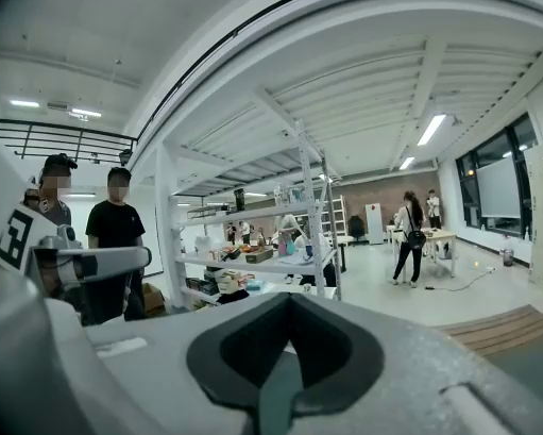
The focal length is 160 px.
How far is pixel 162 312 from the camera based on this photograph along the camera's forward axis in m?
1.78

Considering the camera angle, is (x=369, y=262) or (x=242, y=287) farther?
(x=369, y=262)

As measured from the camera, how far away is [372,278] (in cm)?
263.2

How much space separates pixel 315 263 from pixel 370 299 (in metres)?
1.83

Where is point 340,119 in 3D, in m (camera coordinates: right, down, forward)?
(1.093, -1.599, 2.213)

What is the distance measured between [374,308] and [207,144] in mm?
3735

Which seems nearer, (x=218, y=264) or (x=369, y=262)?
(x=218, y=264)

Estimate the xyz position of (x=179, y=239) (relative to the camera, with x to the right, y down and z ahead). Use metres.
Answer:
(-1.241, 0.300, 2.034)

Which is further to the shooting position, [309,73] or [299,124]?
[309,73]

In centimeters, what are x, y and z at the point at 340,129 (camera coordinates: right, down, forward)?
(121.4, -159.6, 249.7)

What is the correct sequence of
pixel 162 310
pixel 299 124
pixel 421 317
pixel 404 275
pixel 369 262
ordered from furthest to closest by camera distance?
pixel 369 262, pixel 404 275, pixel 162 310, pixel 421 317, pixel 299 124

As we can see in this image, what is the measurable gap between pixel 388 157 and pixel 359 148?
4.825 feet

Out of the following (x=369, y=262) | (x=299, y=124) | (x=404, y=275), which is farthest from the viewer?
(x=369, y=262)

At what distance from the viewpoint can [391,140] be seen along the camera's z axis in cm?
288.0

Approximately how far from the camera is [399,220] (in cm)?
202.6

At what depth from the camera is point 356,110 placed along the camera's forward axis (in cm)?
194.7

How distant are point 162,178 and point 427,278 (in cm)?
446.6

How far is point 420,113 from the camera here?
156.3cm

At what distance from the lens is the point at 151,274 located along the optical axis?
4.48 m

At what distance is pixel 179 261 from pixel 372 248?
5304 millimetres

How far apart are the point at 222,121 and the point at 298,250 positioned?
209.3cm

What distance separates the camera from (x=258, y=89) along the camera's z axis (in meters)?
1.49

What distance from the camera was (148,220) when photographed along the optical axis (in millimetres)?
4654
